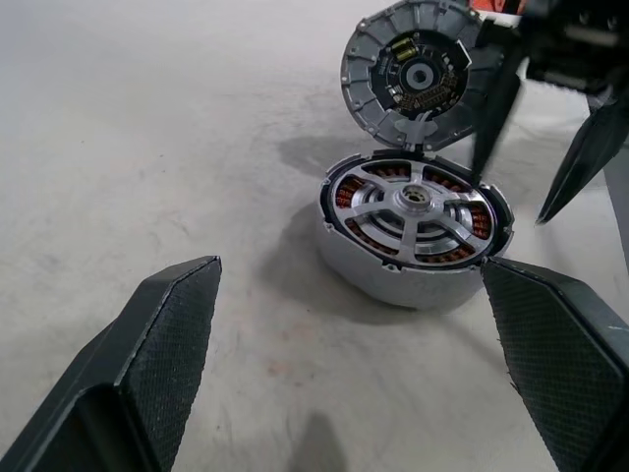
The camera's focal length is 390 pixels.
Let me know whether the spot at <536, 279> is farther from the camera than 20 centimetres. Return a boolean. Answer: False
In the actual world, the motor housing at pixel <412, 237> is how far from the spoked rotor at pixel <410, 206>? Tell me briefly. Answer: Looks like 1.9 centimetres.
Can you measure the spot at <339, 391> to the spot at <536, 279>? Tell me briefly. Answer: 9.3 centimetres
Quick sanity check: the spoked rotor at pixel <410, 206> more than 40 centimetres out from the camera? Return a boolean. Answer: False
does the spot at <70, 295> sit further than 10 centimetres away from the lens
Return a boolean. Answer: True
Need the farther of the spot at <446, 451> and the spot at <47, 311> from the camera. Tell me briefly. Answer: The spot at <47, 311> is deeper.
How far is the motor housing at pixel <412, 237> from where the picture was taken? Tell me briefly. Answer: Maybe 16.3 centimetres.
